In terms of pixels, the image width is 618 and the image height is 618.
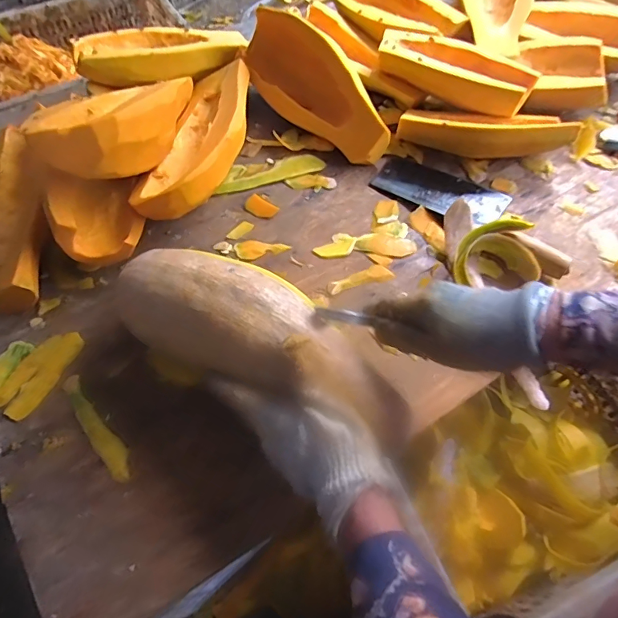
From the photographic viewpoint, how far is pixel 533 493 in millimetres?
558

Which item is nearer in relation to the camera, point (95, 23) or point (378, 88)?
point (378, 88)

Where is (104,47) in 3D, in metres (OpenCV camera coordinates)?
(-0.296, -0.376, 0.635)

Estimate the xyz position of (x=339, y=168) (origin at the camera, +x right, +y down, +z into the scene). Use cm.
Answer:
(4.3, -19.9, 62.7)

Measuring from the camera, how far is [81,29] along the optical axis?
1098 mm

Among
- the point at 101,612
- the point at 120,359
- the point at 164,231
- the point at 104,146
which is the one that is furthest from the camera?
the point at 164,231

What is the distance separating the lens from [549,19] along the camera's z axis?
0.736m

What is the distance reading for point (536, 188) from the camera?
0.612 m

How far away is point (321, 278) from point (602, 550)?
0.452 meters

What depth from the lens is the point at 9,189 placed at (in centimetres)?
54.5

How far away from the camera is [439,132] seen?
23.61 inches

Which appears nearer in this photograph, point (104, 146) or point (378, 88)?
point (104, 146)

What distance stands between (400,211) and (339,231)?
0.290 feet

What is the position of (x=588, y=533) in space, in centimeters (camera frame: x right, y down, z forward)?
(32.8, 26.5, 52.0)

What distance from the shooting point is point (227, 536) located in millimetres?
385

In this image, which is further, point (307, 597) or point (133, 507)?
point (307, 597)

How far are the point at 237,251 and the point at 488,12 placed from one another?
1.975 feet

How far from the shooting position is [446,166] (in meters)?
0.627

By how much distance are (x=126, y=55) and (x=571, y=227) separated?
63.7 cm

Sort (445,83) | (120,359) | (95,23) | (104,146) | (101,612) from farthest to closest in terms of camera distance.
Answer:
(95,23) > (445,83) > (120,359) > (104,146) > (101,612)

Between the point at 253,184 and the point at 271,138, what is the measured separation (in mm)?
100

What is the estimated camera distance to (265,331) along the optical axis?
1.200ft

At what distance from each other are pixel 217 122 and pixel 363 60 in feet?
1.028
